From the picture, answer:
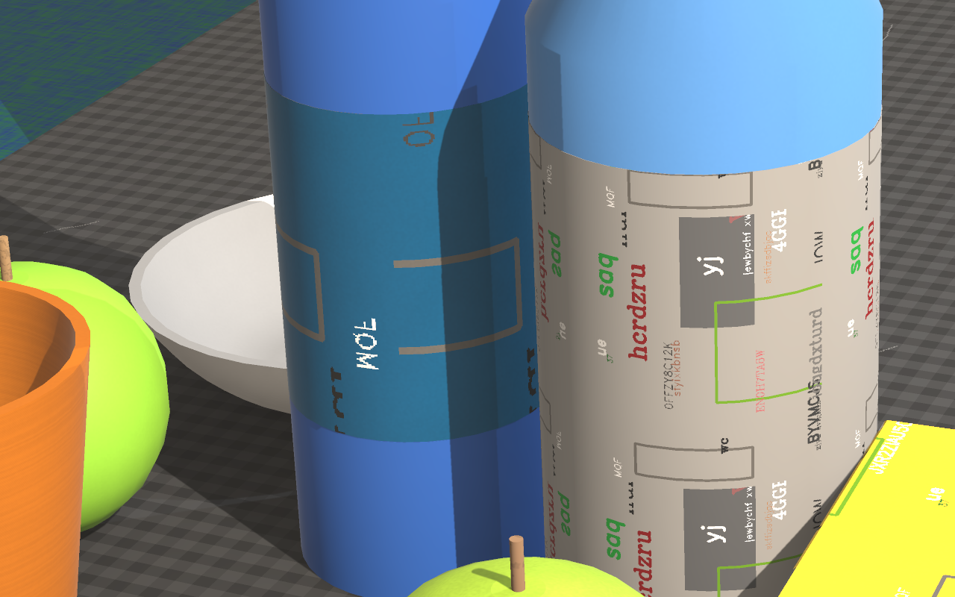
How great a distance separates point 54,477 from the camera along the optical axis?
23.07 inches

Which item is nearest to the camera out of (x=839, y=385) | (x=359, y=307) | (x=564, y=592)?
(x=564, y=592)

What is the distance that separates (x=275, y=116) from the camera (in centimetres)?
61.9

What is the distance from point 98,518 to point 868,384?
0.606ft

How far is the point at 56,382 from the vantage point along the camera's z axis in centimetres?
57.8

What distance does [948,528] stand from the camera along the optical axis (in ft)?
1.85

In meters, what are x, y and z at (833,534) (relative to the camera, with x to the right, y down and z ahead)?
(0.068, 0.045, 0.563)

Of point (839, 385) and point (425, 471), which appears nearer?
point (839, 385)

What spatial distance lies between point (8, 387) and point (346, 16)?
0.11 m

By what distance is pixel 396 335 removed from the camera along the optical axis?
2.038ft

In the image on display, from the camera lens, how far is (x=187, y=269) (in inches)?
30.21

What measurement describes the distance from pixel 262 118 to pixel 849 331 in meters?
0.38

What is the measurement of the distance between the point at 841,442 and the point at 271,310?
0.23m

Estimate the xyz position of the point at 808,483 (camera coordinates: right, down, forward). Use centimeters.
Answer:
(6.6, 3.7, 58.4)

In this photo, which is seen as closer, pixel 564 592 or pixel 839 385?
pixel 564 592

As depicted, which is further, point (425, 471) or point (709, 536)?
point (425, 471)

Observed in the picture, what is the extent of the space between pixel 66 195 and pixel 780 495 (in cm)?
35.1

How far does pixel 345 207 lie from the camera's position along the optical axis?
0.61m

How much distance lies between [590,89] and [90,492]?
6.72 inches

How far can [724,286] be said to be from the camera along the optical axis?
1.841 feet

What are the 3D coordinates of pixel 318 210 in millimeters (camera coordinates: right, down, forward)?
(-33, -18, 616)

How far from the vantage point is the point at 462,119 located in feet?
1.98

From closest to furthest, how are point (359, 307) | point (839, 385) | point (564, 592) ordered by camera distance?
point (564, 592)
point (839, 385)
point (359, 307)
